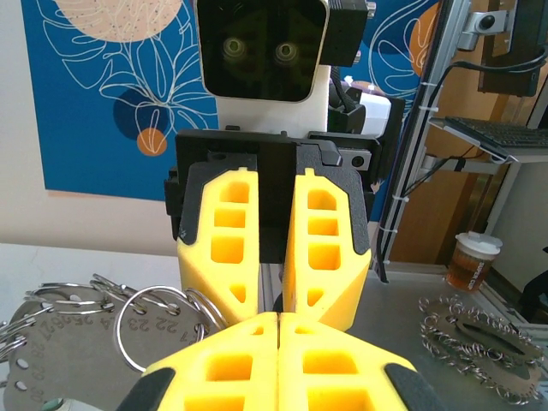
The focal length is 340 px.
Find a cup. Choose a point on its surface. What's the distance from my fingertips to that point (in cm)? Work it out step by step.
Where the fingertips would meet: at (280, 330), depth ~ 9.4 cm
Cup: at (476, 250), depth ~ 77.3 cm
Ahead = object depth - fingertip depth = 77.3 - 9.4 = 67.9 cm
Right of the fingertips ~ 46.6 cm
Down from the fingertips ~ 7.0 cm
Straight-line distance = sqrt(ahead**2 + right**2 + down**2) = sqrt(67.9**2 + 46.6**2 + 7.0**2) = 82.6 cm
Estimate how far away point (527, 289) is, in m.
1.50
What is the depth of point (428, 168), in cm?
75.3
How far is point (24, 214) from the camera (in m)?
0.75
